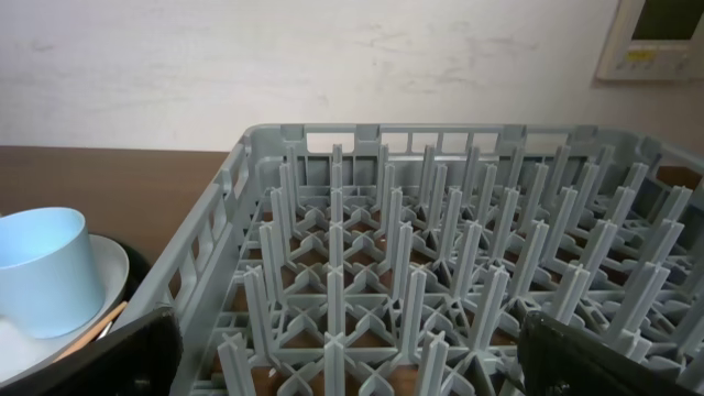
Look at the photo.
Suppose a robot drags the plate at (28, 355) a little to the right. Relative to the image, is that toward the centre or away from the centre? toward the centre
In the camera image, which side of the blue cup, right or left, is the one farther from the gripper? left
